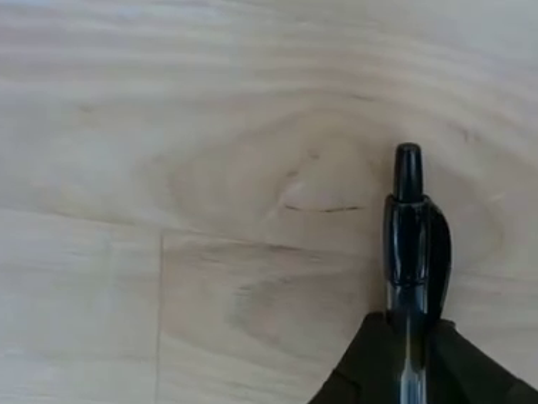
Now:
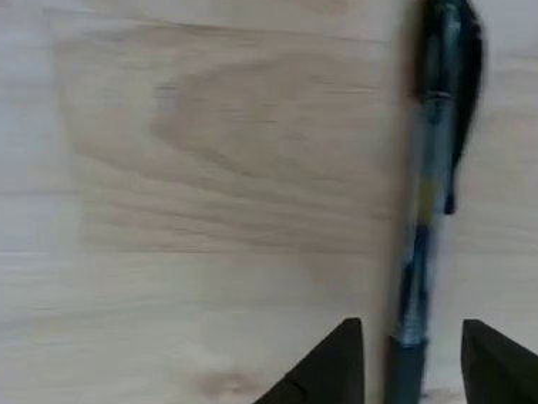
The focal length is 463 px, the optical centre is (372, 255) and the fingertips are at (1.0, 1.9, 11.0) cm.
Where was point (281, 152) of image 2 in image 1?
[331, 343]
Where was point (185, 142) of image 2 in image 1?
[254, 330]
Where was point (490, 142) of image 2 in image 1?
[514, 348]
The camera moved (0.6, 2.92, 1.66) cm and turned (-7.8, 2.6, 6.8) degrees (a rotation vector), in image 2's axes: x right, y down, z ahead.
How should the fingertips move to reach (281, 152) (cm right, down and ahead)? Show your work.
In image 1: (331, 343)
Lens distortion: small
With the camera's turn undone = (331, 343) rotated by (7.8, -2.6, -6.8) degrees = (318, 285)
Disparity in y = 285 - 152 = 133 px
Pixels from centre = 285 - 255 = 30 px
Depth = (focal length × move down - pixels from centre × move ahead) / disparity = (463 × 2.92 - 30 × 1.66) / 133 = (1351.96 - 49.8) / 133 = 1302.16 / 133 = 9.8 cm
Right of the camera = (x - centre x) × depth / focal length = (281 - 372) × 9.8 / 463 = -1.9 cm
Down from the camera = (y - centre y) × depth / focal length = (152 - 255) × 9.8 / 463 = -2.2 cm
From the fingertips = (right, down, depth) - fingertips = (-1.9, -2.2, 9.8) - (1.0, 1.9, 11.0) = (-2.9, -4.1, -1.2) cm
Is that point where the fingertips would close? no
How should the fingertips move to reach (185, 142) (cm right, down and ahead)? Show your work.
In image 1: (254, 330)
Lens distortion: small
With the camera's turn undone = (254, 330) rotated by (7.8, -2.6, -6.8) degrees = (239, 282)
Disparity in y = 282 - 142 = 140 px
Pixels from centre = 282 - 255 = 27 px
Depth = (focal length × move down - pixels from centre × move ahead) / disparity = (463 × 2.92 - 27 × 1.66) / 140 = (1351.96 - 44.82) / 140 = 1307.14 / 140 = 9.3 cm
Right of the camera = (x - centre x) × depth / focal length = (185 - 372) × 9.3 / 463 = -3.8 cm
Down from the camera = (y - centre y) × depth / focal length = (142 - 255) × 9.3 / 463 = -2.3 cm
From the fingertips = (right, down, depth) - fingertips = (-3.8, -2.3, 9.3) - (1.0, 1.9, 11.0) = (-4.8, -4.2, -1.7) cm
Is that point where the fingertips would close? no
